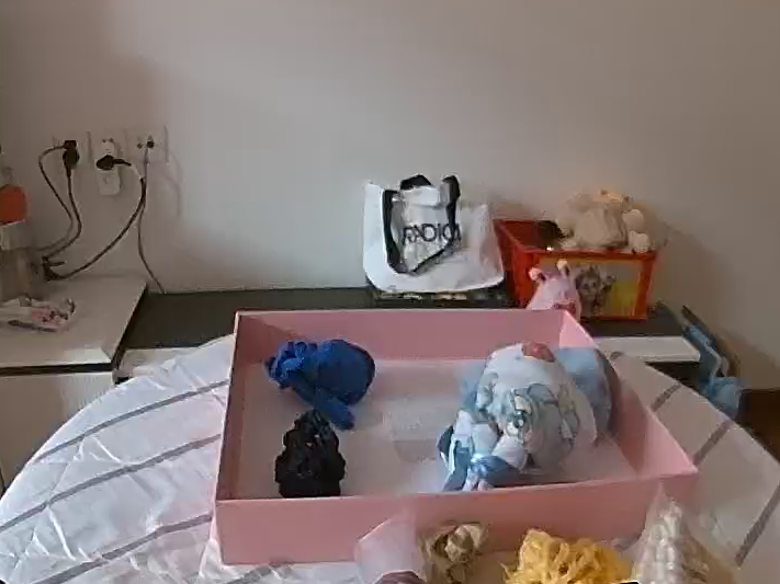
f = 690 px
depth reading for the pale blue plush doll = 42.3 cm
the dark blue knitted toy at pixel (335,371) - width = 7.4 cm
more remote of the dark blue knitted toy at pixel (335,371) and the pink box = the pink box
